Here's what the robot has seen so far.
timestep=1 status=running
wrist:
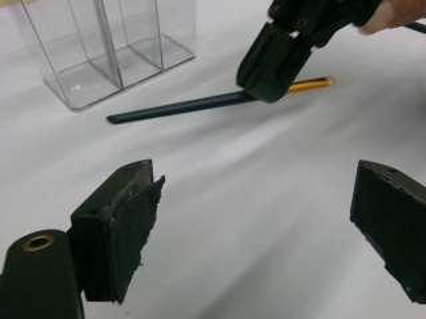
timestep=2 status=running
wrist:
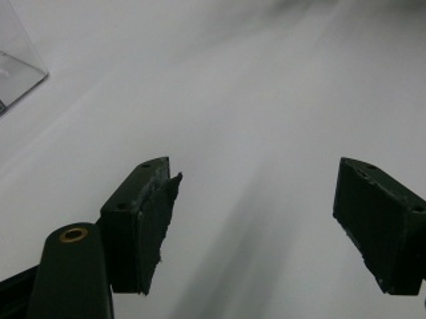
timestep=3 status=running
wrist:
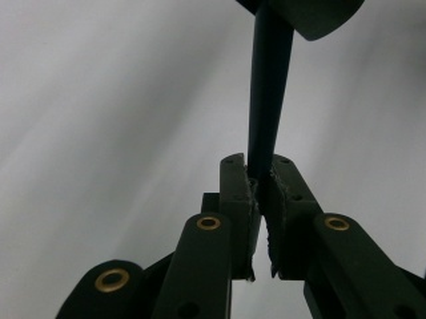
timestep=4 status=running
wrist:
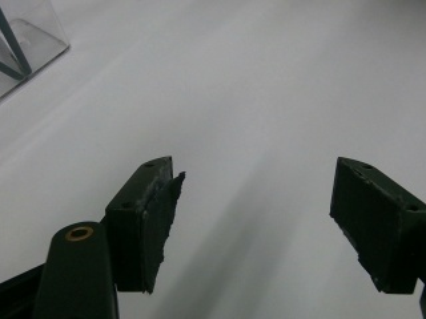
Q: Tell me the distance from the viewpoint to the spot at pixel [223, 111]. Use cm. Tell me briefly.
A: 20.8 cm from the camera.
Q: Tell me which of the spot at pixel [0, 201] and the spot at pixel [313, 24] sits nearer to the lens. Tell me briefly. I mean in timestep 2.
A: The spot at pixel [0, 201] is closer to the camera.
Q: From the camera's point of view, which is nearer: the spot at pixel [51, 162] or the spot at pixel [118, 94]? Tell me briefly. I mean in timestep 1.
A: The spot at pixel [51, 162], I think.
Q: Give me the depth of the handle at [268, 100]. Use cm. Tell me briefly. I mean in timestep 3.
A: Roughly 7.2 cm from the viewpoint.
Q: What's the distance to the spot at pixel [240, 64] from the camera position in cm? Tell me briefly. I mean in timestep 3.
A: Depth: 21.7 cm.
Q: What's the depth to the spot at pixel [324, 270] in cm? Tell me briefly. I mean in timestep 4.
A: Close to 15.8 cm.
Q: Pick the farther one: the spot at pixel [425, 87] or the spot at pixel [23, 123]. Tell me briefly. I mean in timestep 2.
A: The spot at pixel [425, 87], I'd say.
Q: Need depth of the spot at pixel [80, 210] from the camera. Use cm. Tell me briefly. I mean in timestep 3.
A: The spot at pixel [80, 210] sits about 16.9 cm away.
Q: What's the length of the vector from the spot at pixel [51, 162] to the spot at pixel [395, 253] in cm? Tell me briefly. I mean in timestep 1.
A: I'd say 20.2 cm.
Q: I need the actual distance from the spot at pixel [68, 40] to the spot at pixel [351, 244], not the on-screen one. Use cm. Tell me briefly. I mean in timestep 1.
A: Looks like 22.0 cm.
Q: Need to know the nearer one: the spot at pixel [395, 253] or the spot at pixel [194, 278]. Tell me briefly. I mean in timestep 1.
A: The spot at pixel [395, 253].
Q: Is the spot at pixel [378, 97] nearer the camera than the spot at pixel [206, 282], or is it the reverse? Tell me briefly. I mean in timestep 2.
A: Closer: the spot at pixel [206, 282]
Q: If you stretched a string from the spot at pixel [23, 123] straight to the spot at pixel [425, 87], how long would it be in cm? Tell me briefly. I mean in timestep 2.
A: Close to 32.3 cm.
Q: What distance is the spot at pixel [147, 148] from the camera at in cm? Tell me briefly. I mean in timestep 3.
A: Roughly 18.6 cm.
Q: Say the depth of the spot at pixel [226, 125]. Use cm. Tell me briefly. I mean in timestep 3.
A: Its depth is about 19.6 cm.
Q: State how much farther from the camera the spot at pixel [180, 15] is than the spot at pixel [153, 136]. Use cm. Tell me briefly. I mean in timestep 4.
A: The spot at pixel [180, 15] is farther by 6.1 cm.
